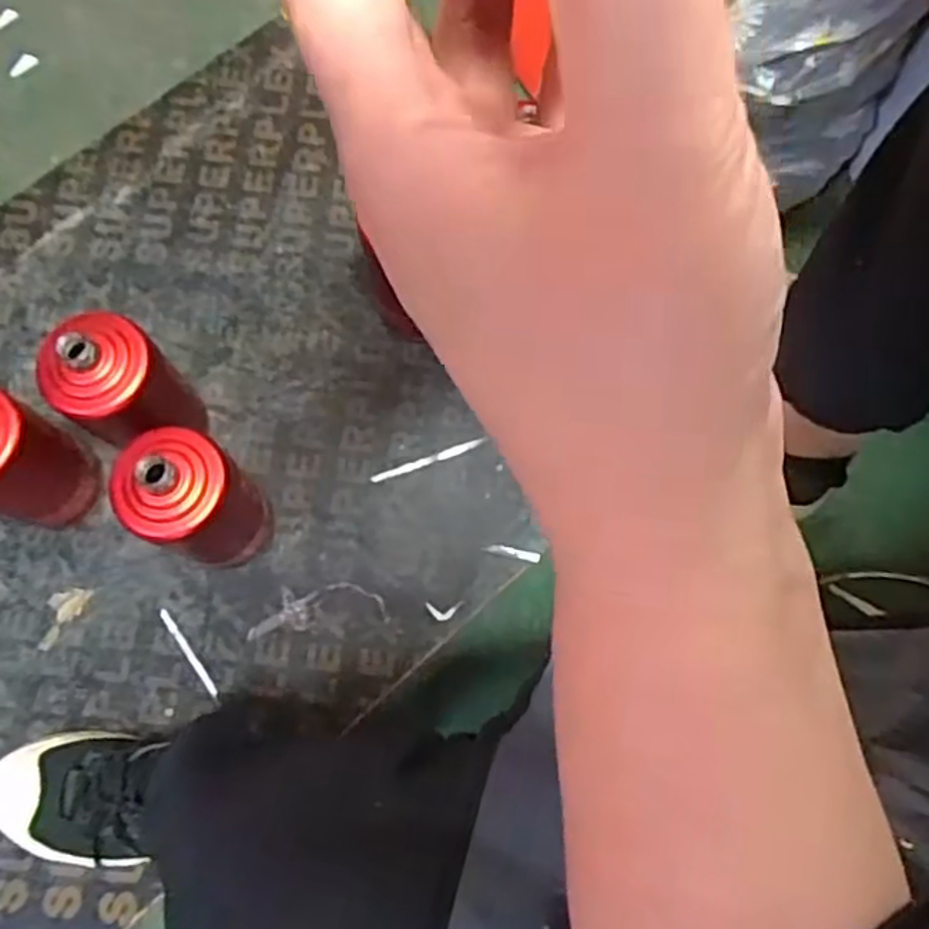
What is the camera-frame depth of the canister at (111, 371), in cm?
67.7
